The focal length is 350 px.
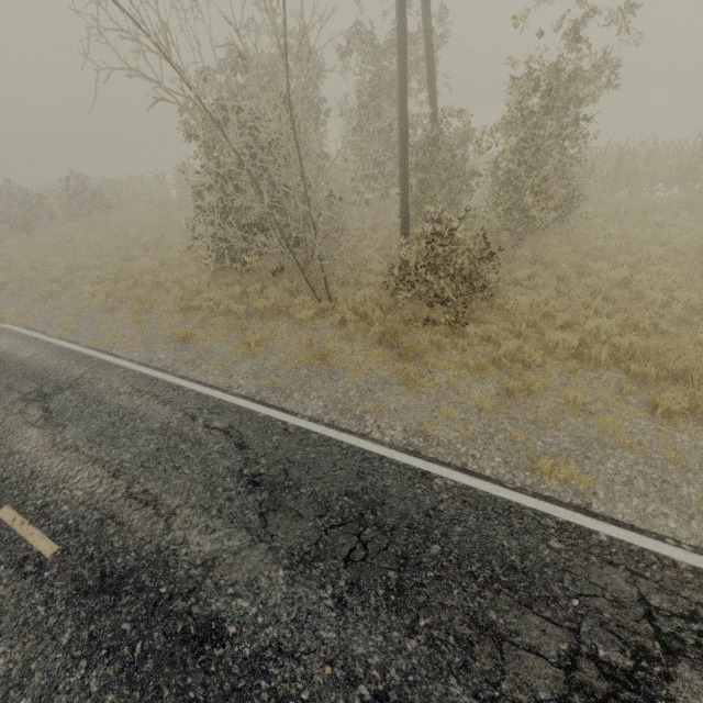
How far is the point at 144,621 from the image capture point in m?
4.54

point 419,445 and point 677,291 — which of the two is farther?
point 677,291

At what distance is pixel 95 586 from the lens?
16.3 feet

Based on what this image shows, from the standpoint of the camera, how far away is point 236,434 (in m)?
6.85

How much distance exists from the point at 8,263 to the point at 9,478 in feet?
53.9

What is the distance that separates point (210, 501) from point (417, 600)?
11.5 feet

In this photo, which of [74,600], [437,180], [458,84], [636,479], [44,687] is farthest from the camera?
[458,84]

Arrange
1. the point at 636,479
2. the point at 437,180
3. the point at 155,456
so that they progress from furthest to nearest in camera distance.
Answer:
the point at 437,180
the point at 155,456
the point at 636,479

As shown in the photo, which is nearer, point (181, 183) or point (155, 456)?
point (155, 456)

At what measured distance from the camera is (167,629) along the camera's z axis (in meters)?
4.43

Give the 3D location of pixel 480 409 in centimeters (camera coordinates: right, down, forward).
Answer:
(248, 111, 675)

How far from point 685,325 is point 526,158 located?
557cm

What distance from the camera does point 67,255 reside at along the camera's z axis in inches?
682

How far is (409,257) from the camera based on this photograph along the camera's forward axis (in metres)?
8.93

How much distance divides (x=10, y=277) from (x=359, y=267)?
51.2ft

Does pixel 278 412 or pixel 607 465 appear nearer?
pixel 607 465

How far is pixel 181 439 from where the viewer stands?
6.91 metres

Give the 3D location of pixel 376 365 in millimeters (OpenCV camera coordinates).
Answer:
(572, 318, 8141)

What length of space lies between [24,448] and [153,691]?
5866mm

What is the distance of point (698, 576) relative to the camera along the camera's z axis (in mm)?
4191

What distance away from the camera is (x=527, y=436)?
6152 mm

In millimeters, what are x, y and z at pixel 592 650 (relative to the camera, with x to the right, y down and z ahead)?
(2590, 3215, 3775)
